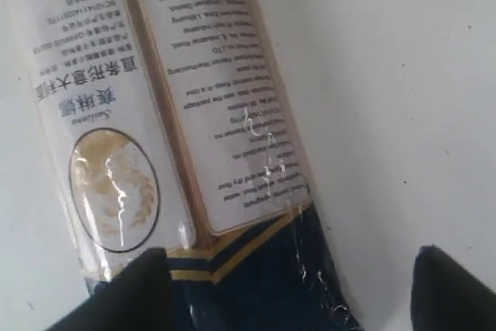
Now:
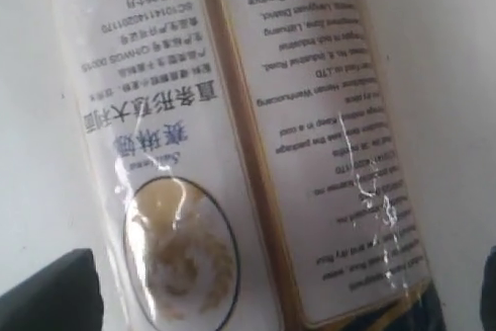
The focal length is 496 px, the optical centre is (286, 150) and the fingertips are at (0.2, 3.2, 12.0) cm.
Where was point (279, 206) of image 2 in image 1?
[188, 147]
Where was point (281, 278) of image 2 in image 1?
[192, 200]
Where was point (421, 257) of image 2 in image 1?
[303, 186]
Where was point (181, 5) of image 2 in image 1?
[107, 2]
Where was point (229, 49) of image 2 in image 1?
[145, 33]
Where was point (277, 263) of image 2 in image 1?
[188, 189]
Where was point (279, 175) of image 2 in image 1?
[187, 125]
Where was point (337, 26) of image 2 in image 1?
[230, 16]
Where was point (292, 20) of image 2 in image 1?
[193, 11]
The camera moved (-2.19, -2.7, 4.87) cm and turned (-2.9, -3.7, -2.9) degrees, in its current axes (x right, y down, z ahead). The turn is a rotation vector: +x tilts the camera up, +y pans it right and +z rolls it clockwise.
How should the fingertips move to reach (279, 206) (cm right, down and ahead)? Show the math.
Match in image 1: (188, 147)
Lens distortion: small
Without the rotation = (188, 147) rotated by (2.9, 3.7, 2.9) degrees = (222, 118)
Parallax in y = 118 - 206 = -88 px
Pixels from centre = 118 - 150 = -32 px
Depth = (focal length · move down - pixels from centre · move ahead) / parallax = (496 · (-2.7) - (-32) · 4.87) / (-88) = (-1339.2 - (-155.84)) / (-88) = -1183.36 / (-88) = 13.4 cm
Right of the camera = (x - centre x) · depth / focal length = (279 - 286) · 13.4 / 496 = -0.2 cm
Down from the camera = (y - centre y) · depth / focal length = (206 - 150) · 13.4 / 496 = 1.5 cm
From the fingertips = (right, down, depth) - fingertips = (-0.2, 1.5, 13.4) - (0.2, 3.2, 12.0) = (-0.4, -1.7, 1.4) cm
Between the fingers? no
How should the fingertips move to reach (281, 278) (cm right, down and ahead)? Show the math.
Match in image 1: (192, 200)
Lens distortion: small
Without the rotation = (192, 200) rotated by (2.9, 3.7, 2.9) degrees = (223, 170)
Parallax in y = 170 - 278 = -108 px
Pixels from centre = 170 - 150 = 20 px
Depth = (focal length · move down - pixels from centre · move ahead) / parallax = (496 · (-2.7) - 20 · 4.87) / (-108) = (-1339.2 - 97.4) / (-108) = -1436.6 / (-108) = 13.3 cm
Right of the camera = (x - centre x) · depth / focal length = (281 - 286) · 13.3 / 496 = -0.1 cm
Down from the camera = (y - centre y) · depth / focal length = (278 - 150) · 13.3 / 496 = 3.4 cm
From the fingertips = (right, down, depth) - fingertips = (-0.1, 3.4, 13.3) - (0.2, 3.2, 12.0) = (-0.3, 0.2, 1.3) cm
Between the fingers? maybe
